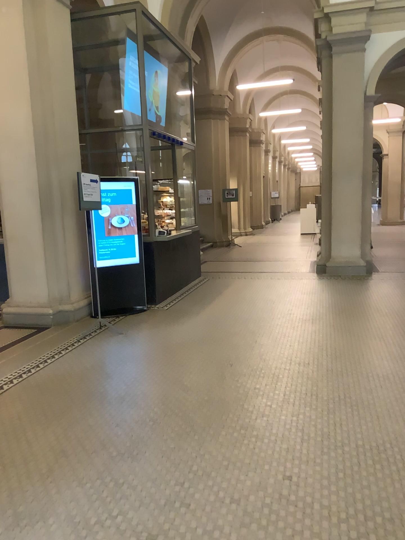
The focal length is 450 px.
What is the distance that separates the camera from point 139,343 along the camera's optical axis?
4672 millimetres

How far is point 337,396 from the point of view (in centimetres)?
331

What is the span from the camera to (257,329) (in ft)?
16.4

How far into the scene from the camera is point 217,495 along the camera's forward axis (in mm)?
2262

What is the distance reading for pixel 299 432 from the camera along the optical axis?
283 cm

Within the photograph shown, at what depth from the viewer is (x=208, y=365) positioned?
403cm

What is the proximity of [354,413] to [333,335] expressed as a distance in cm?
166

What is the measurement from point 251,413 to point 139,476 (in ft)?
3.17

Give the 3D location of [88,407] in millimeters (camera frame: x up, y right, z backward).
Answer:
(-1010, -836, -3273)

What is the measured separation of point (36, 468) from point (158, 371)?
4.88 ft

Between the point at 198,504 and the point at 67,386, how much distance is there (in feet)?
6.00

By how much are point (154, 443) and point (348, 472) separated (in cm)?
114

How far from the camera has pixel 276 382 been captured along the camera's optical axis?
3617 mm

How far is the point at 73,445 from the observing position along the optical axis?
2.77m

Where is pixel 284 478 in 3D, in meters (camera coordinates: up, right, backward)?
(-1.11, 0.43, -2.37)

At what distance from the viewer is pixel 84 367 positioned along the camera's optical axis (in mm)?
4074

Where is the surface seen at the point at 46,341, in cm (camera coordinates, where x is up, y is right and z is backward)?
(-79, -170, -486)
